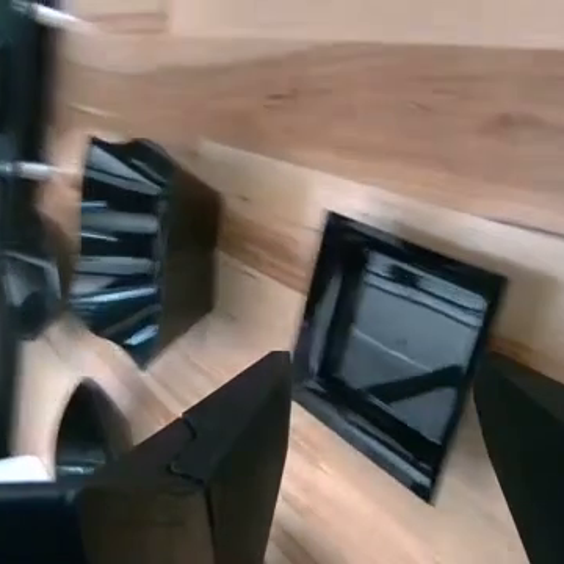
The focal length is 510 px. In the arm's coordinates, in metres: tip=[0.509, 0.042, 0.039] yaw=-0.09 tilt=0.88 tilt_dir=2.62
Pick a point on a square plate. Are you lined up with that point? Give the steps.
Square plate: at (398, 348)
Spot straight below the gripper: (491, 348)
Error right in the image ≈ -0.024 m
Error up in the image ≈ -0.001 m
Image right, in the arm's axes = (cos(yaw), sin(yaw)) = (cos(-0.09), sin(-0.09)) = (0.996, -0.090)
Image up, in the arm's axes = (-sin(yaw), cos(yaw)) = (0.090, 0.996)
Move = error right × image right + error up × image up = -0.024 × (0.996, -0.090) + (-0.001) × (0.090, 0.996) = (-0.024, 0.001) m
New position = tip + move = (0.509, 0.042) + (-0.024, 0.001) = (0.485, 0.043) m
Length of the move = √((-0.024)² + 0.001²) = 0.024 m
Lined up (within 0.02 m)? 0.024 ≥ 0.02, so no
